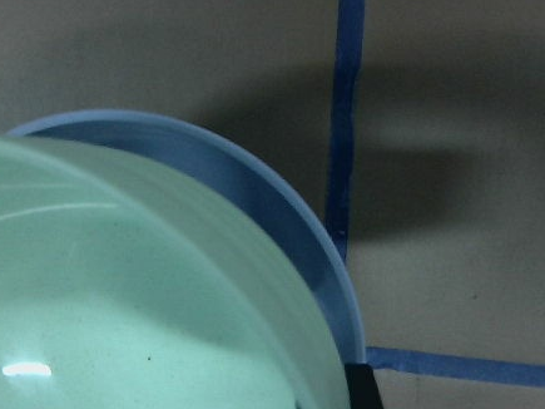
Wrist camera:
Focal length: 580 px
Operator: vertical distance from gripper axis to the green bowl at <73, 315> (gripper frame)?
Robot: 1.4 cm up
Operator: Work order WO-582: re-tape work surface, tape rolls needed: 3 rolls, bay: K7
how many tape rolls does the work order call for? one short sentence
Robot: The work order calls for 3 rolls of tape.
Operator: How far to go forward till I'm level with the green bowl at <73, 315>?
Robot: Approx. 2.9 cm
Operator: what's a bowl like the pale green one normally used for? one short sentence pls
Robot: It's normally used to hold or serve food.
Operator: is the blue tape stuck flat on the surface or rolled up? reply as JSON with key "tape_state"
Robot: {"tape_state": "stuck flat"}
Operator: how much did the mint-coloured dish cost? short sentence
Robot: I can't tell its price from the photo.
